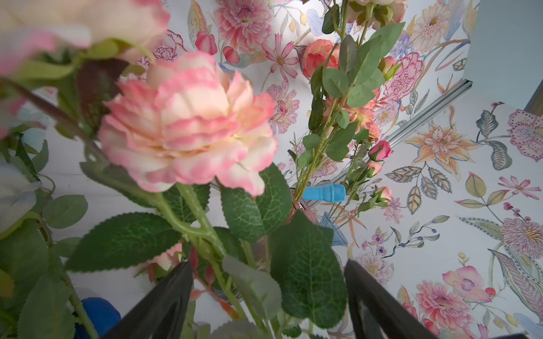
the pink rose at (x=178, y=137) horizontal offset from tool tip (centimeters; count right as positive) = -3.3
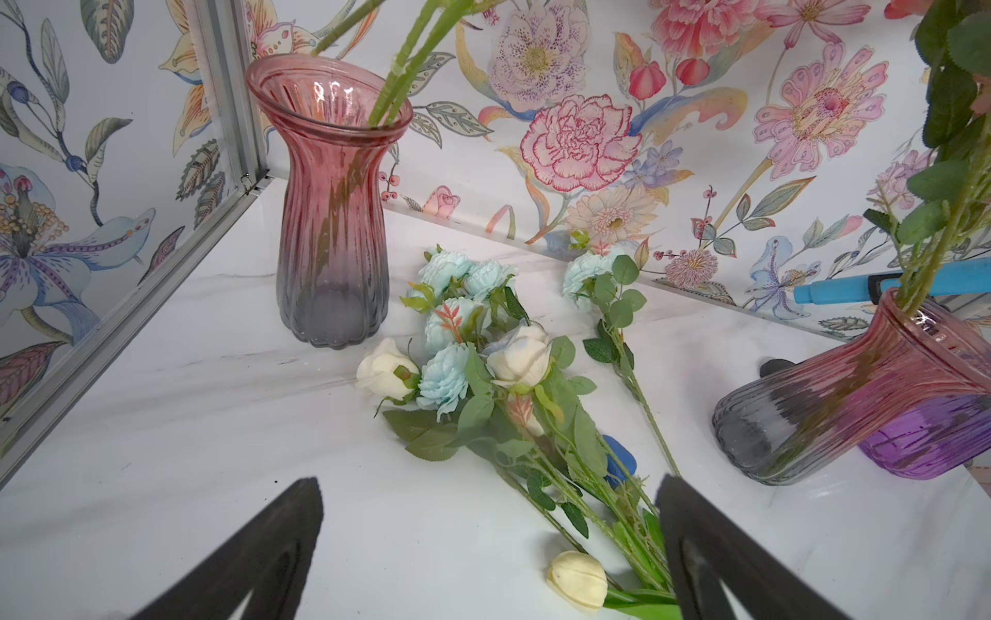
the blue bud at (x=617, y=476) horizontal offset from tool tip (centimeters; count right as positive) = 11.5
